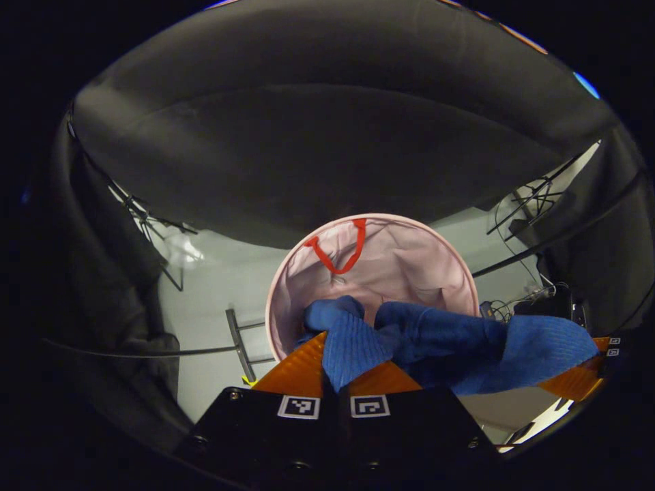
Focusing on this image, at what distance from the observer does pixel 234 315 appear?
70.4 centimetres

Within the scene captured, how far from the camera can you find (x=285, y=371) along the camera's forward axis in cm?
9.5

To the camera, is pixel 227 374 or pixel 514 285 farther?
pixel 514 285

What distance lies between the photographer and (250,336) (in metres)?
0.67

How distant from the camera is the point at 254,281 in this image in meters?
0.77

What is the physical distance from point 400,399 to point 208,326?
2.694 feet

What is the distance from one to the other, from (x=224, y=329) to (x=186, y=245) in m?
0.44

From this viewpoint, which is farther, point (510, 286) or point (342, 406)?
point (510, 286)

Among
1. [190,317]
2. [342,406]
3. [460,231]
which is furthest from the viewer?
[460,231]

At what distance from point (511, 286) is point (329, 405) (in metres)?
1.16

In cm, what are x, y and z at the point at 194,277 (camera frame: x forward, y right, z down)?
(76.0, -54.0, 14.2)

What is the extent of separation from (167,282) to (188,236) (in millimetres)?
249

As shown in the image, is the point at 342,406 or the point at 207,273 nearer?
the point at 342,406

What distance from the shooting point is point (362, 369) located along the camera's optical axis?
9.3cm

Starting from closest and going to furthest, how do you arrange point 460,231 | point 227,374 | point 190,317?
point 227,374
point 190,317
point 460,231

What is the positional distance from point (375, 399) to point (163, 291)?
977 mm

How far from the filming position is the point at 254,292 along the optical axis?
752 millimetres

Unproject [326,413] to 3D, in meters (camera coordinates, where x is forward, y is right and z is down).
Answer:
(0.061, -0.001, 0.074)

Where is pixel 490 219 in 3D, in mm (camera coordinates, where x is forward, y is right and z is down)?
(962, 902, -172)

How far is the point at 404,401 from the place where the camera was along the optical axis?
0.204ft

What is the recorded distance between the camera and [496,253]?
0.87m

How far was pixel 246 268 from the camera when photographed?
31.22 inches

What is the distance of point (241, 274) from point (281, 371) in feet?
2.46
